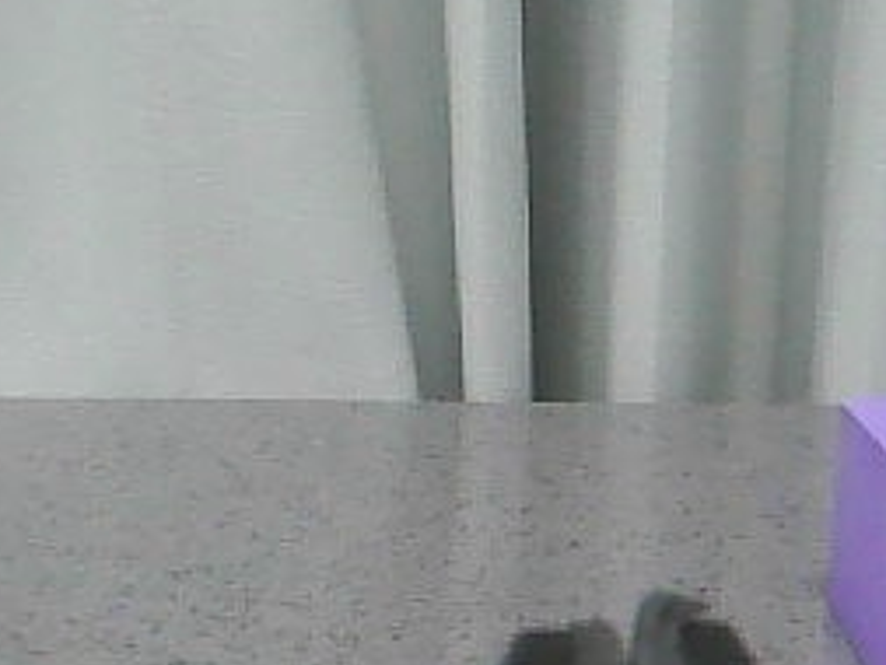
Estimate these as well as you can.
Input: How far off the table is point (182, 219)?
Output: ~7.0 cm.
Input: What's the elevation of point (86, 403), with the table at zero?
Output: ~0.0 cm.
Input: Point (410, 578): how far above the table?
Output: ~0.0 cm.
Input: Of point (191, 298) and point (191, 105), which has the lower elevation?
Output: Point (191, 298).
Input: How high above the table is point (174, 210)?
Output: ~7.4 cm.
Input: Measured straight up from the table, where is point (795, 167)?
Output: ~9.1 cm.
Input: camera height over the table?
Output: ~17.8 cm.
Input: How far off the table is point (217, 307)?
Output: ~3.6 cm.
